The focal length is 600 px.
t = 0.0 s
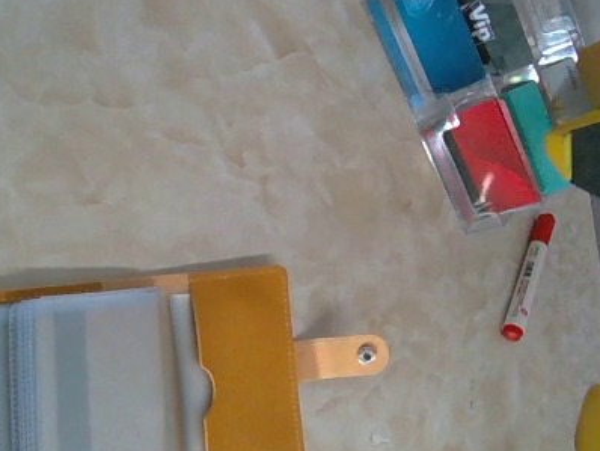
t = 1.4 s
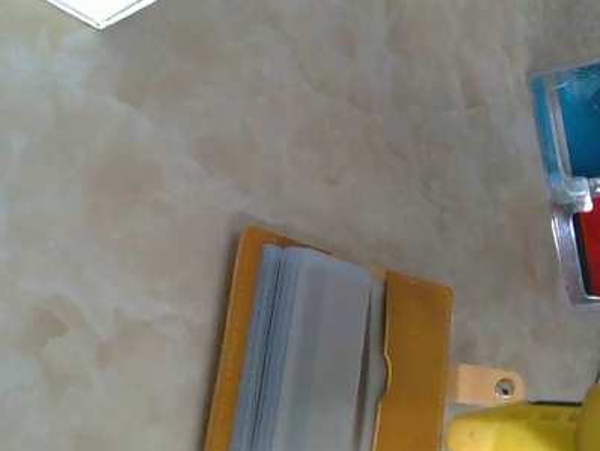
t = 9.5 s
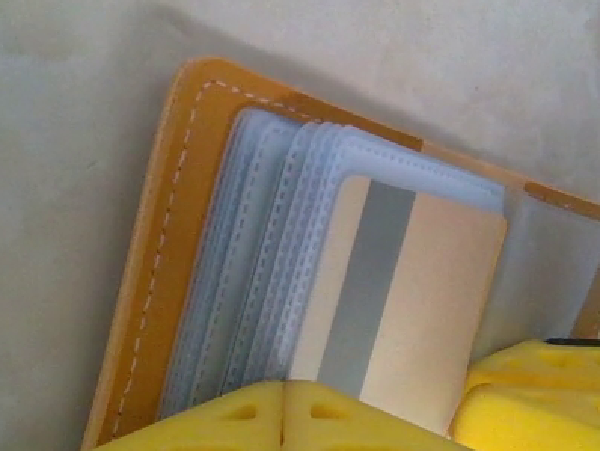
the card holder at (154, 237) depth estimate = 8.3 centimetres.
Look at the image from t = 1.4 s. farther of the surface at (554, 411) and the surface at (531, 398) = The surface at (531, 398).
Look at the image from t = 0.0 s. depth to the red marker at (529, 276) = 51.6 centimetres.
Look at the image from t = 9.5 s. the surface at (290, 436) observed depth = 7.3 centimetres.
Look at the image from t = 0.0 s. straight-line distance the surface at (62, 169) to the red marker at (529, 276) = 41.0 centimetres.
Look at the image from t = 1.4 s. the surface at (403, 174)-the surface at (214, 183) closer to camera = The surface at (214, 183).
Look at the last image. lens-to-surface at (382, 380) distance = 10.7 centimetres.
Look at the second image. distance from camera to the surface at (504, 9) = 43.4 centimetres.
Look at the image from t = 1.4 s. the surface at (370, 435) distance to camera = 28.4 centimetres.
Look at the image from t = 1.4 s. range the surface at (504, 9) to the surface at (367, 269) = 26.8 centimetres.
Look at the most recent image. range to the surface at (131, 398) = 8.6 centimetres.
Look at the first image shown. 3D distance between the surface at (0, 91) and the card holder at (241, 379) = 16.3 centimetres.
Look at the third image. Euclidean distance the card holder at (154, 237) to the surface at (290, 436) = 3.2 centimetres.
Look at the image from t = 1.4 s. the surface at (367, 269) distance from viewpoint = 27.6 centimetres.
